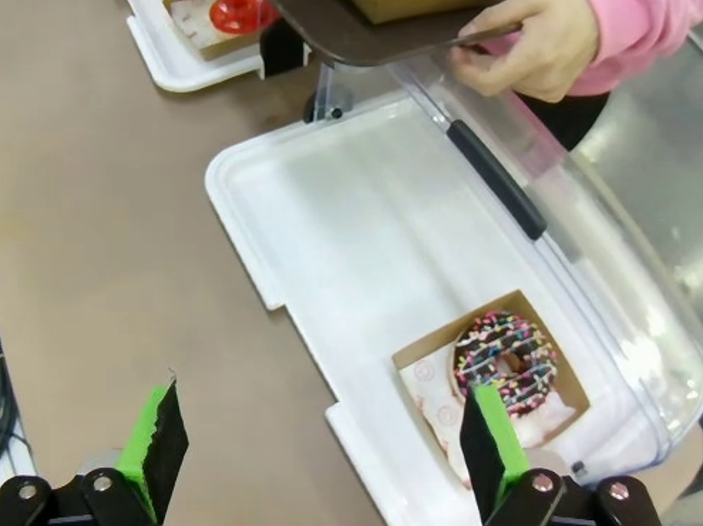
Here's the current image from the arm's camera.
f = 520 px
Q1. Give the depth of point (x=80, y=158) relative to the camera.
A1. I'd say 51.9 centimeters.

Q2. What is the depth value of point (x=500, y=225)?
A2. It's 52.8 centimeters away.

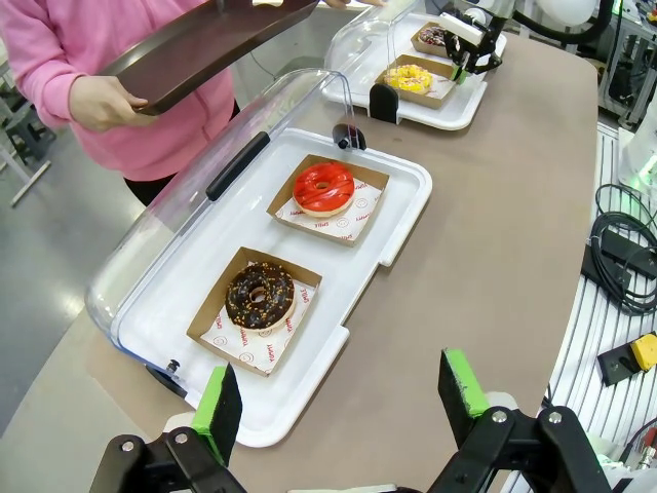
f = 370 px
Q3. Give the depth of point (x=124, y=422) relative to the camera.
A3. I'd say 125.0 centimeters.

Q4. What is the depth value of the table located at (x=484, y=258)?
A4. It's 48.3 centimeters away.

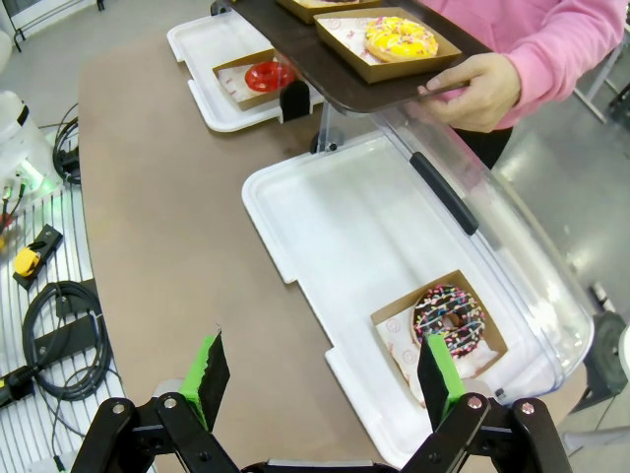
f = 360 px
Q5. Give the depth of the white tray located at (x=326, y=226) relative to the camera.
A5. I'd say 50.3 centimeters.

Q6. What is the depth value of point (x=207, y=175)?
A6. It's 54.6 centimeters away.

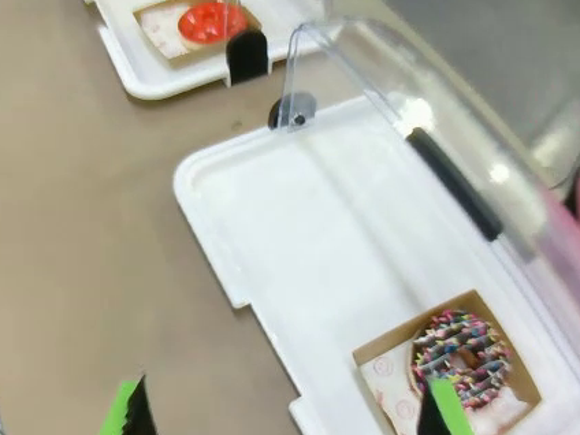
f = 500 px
Q7. Give the depth of the sprinkle donut located at (x=463, y=359) relative to the camera.
A7. I'd say 40.7 centimeters.

Q8. What is the depth value of point (x=137, y=286)?
A8. It's 46.9 centimeters away.

